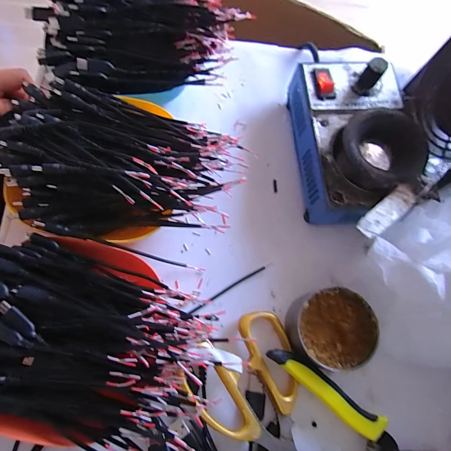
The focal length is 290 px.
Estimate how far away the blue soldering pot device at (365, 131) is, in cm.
25.4
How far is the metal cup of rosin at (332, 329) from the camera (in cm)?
23.5
